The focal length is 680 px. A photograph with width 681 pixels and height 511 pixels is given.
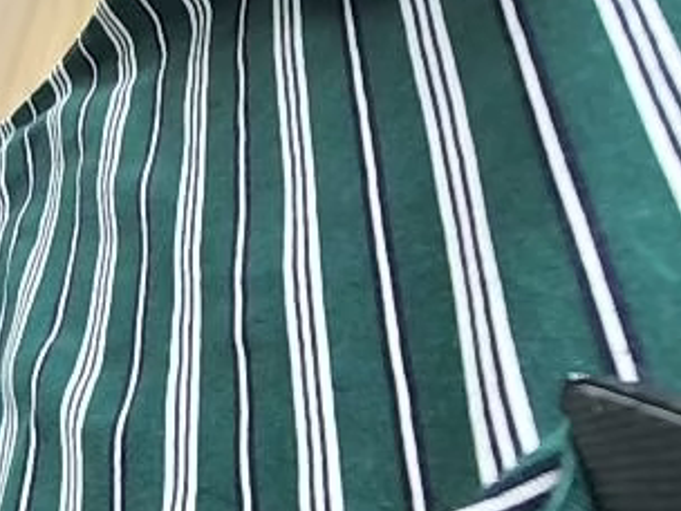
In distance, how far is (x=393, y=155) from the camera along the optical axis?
0.520 feet

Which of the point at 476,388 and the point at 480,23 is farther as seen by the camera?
the point at 480,23

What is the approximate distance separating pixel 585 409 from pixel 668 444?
0.051 feet

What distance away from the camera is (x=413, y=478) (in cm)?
11.9

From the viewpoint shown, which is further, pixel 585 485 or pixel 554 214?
pixel 554 214

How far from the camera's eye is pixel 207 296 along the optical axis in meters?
0.171

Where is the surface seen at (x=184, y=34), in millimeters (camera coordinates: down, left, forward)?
(-78, 56, 242)

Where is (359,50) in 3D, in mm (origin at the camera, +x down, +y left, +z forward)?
(-52, -4, 183)

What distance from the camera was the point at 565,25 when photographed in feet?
0.487

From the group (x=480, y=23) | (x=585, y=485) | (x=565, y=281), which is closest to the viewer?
(x=585, y=485)

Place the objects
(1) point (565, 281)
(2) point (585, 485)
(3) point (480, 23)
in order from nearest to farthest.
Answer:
1. (2) point (585, 485)
2. (1) point (565, 281)
3. (3) point (480, 23)

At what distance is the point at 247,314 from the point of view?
6.31 inches

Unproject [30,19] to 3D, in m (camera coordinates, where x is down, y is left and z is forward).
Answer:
(-0.126, 0.165, 0.351)

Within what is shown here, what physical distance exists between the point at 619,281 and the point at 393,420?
44 millimetres

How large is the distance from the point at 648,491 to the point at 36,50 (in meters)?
0.339

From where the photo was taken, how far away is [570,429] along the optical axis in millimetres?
102

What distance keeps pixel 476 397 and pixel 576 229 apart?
3.4cm

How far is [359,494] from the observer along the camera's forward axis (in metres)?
0.122

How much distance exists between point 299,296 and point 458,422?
0.049 m

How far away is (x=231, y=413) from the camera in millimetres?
148

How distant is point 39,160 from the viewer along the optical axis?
26.5cm
